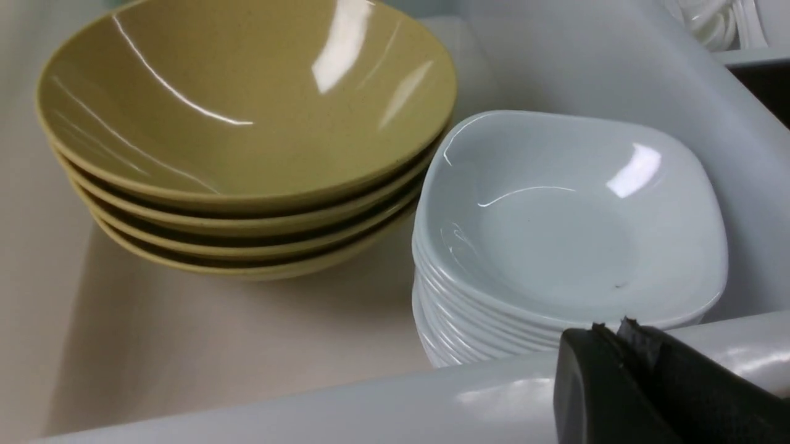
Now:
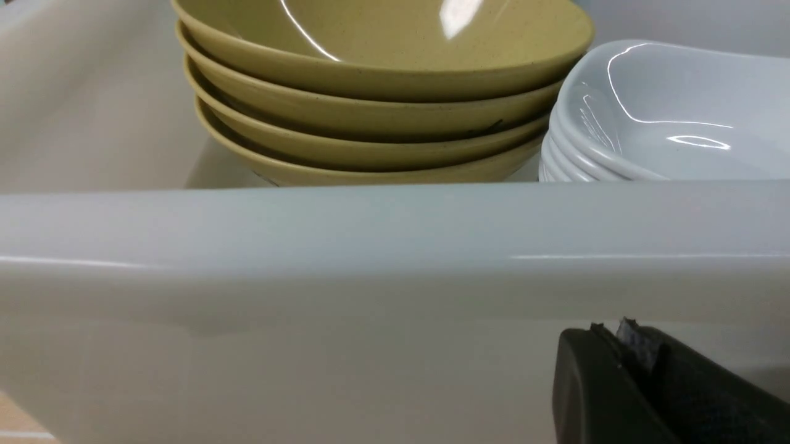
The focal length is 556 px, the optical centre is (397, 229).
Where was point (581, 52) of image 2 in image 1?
[439, 128]
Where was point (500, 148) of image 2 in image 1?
[380, 222]
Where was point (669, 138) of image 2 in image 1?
[519, 207]
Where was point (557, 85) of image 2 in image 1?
[421, 162]
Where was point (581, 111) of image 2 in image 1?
[441, 206]
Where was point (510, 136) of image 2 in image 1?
[386, 213]
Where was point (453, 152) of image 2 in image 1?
[338, 240]
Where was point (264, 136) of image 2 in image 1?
[157, 248]
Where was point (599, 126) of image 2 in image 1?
[458, 214]
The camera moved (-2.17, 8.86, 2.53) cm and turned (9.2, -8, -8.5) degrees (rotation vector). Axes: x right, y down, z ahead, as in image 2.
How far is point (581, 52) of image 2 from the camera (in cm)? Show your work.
Same point in image 1: (439, 128)
Lens distortion: small
Corrected for the turn = (439, 128) rotated by (-9.2, 8, 8.5) degrees = (525, 230)
Shift in y = 230 - 52 = 178 px
Pixels from centre = 230 - 229 = 1 px
Depth = (focal length · move down - pixels from centre · move ahead) / shift = (556 · 8.86 - 1 · 2.53) / 178 = (4926.16 - 2.53) / 178 = 4923.63 / 178 = 27.7 cm
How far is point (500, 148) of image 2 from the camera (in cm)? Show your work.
Same point in image 1: (380, 222)
Lens distortion: small
Corrected for the turn = (380, 222) rotated by (-9.2, 8, 8.5) degrees = (453, 315)
Shift in y = 315 - 148 = 167 px
Pixels from centre = 315 - 229 = 86 px
Depth = (focal length · move down - pixels from centre · move ahead) / shift = (556 · 8.86 - 86 · 2.53) / 167 = (4926.16 - 217.58) / 167 = 4708.58 / 167 = 28.2 cm
